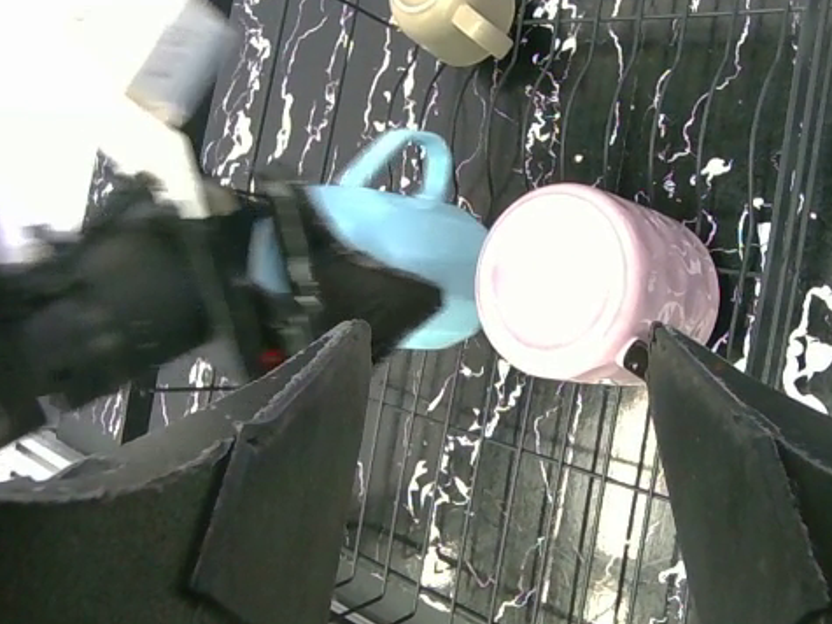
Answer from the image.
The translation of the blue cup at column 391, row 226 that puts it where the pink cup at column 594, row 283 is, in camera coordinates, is 0.09 metres right, 0.02 metres down and 0.02 metres back.
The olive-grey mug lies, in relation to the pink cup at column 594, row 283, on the left side of it in the image.
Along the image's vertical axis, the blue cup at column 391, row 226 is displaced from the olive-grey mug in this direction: down.
